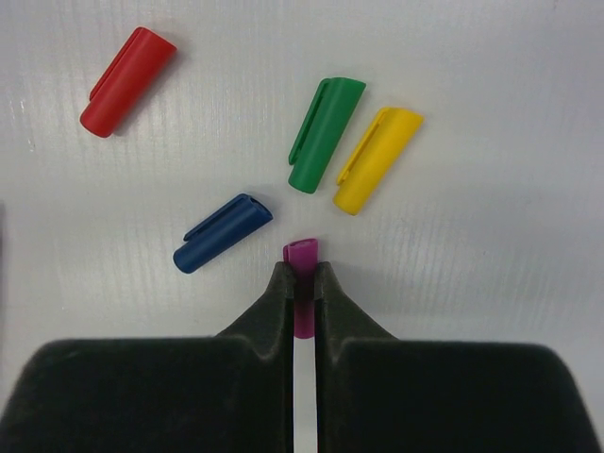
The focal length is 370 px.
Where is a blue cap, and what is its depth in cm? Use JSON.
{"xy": [243, 214], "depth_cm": 13.6}
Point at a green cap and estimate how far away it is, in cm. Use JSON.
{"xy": [338, 93], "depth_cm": 12.2}
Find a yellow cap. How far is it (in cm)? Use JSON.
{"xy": [394, 126], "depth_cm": 12.5}
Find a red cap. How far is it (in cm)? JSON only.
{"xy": [145, 52], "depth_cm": 11.9}
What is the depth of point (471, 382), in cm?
3.2
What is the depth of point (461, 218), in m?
0.144
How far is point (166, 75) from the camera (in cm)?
12.9
